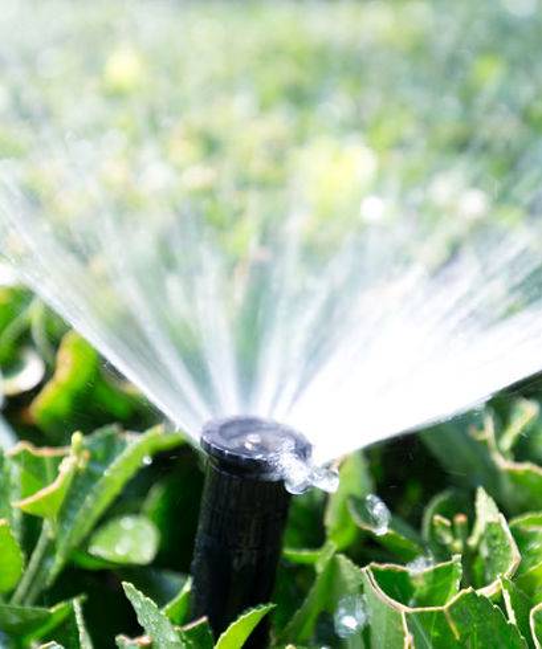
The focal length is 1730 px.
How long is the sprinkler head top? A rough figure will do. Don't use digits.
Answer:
Twenty-seven millimetres
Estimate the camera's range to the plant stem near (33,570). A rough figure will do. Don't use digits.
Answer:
Four hundred seventy-five millimetres
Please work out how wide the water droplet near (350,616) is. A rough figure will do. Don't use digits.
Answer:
Eight millimetres
